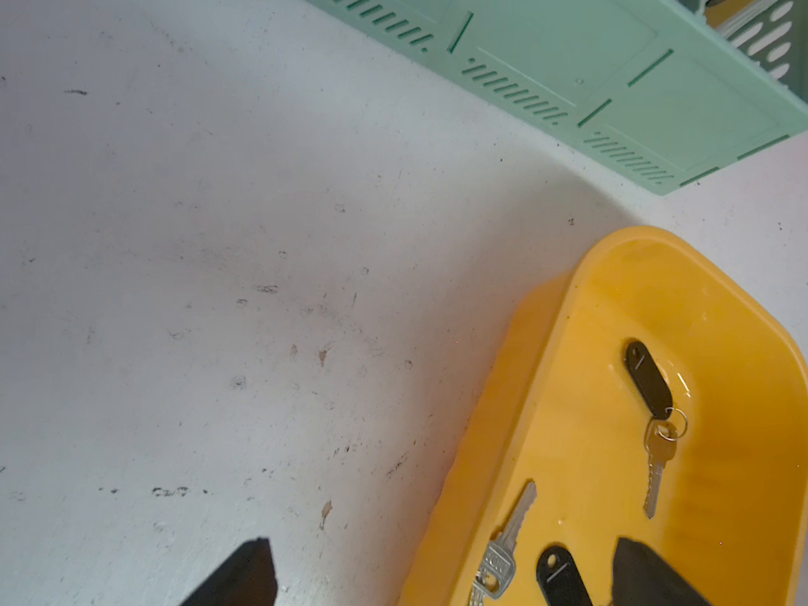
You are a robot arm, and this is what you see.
fingertips to the black tag near <567, 598>, full move in tool frame pls
Give it in millimetres.
Right by 65 millimeters, down by 126 millimeters and forward by 73 millimeters

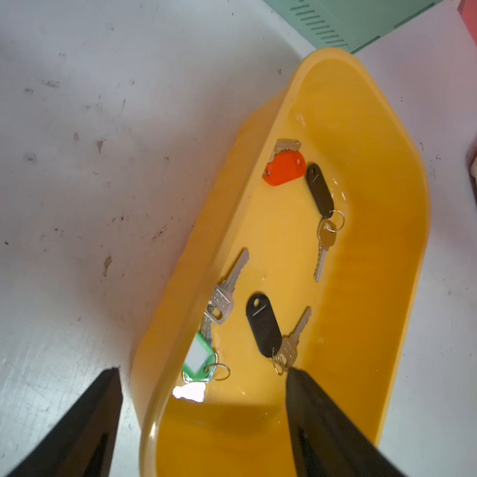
fingertips to the black key near <315, 181>, full move in tool frame pls
Give it in millimetres.
Right by 99 millimeters, up by 23 millimeters and forward by 163 millimeters

